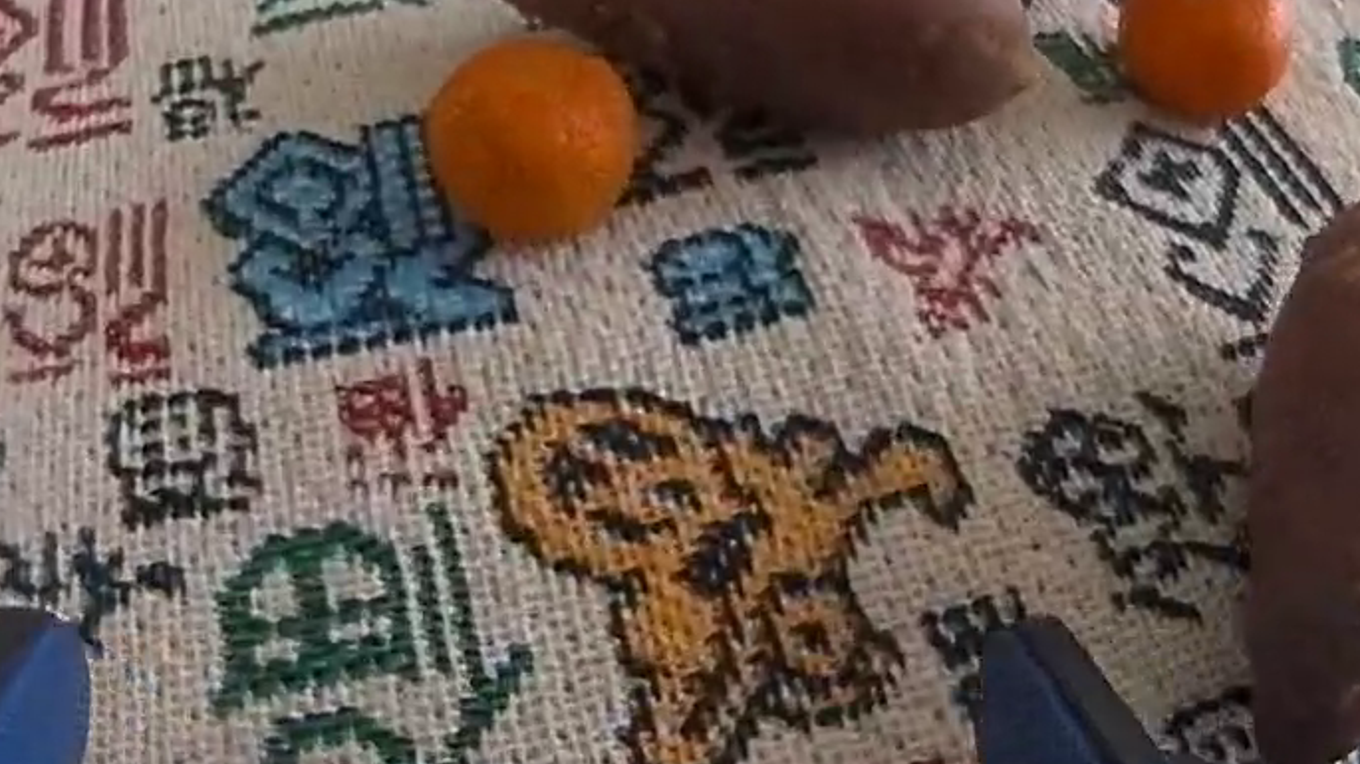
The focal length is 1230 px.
width of the small orange at (533, 127) - 31 mm
distance from camera to the small orange at (533, 127) - 177 mm
